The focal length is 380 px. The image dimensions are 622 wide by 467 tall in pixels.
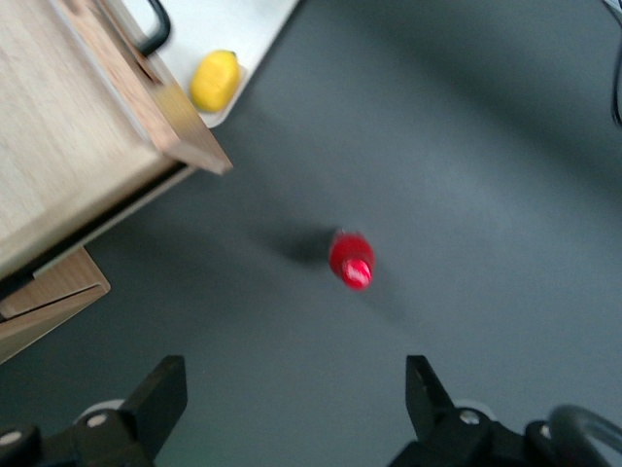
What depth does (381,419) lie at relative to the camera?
57.1 centimetres

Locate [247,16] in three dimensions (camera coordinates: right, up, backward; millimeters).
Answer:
(-92, 294, -501)

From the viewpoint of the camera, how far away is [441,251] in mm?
537

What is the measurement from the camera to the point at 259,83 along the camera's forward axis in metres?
0.514

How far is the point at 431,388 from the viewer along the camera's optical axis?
11.2cm

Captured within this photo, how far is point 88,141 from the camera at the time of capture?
26.9 centimetres

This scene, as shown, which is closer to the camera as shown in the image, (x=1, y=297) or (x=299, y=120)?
(x=1, y=297)

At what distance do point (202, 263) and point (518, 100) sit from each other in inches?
19.61

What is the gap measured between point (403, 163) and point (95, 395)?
58.5 centimetres

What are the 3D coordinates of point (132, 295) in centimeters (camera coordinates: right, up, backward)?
(-27.3, -9.2, -55.6)

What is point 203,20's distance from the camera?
1.649ft

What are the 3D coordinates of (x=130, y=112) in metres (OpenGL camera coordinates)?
(-0.110, 0.072, -0.221)

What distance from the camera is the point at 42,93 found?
0.271 metres

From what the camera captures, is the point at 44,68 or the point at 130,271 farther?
the point at 130,271

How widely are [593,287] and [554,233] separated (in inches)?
3.99

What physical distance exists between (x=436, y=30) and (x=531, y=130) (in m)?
0.188

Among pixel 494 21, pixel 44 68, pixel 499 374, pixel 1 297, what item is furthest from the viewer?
pixel 499 374

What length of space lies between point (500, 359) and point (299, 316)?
1.003 feet

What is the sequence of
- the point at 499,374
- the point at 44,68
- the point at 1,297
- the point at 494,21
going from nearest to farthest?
the point at 44,68 < the point at 1,297 < the point at 494,21 < the point at 499,374

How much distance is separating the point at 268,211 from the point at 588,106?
1.520 ft

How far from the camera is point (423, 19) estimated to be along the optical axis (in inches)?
19.58

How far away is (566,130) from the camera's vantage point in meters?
0.512

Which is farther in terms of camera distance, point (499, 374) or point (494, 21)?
point (499, 374)
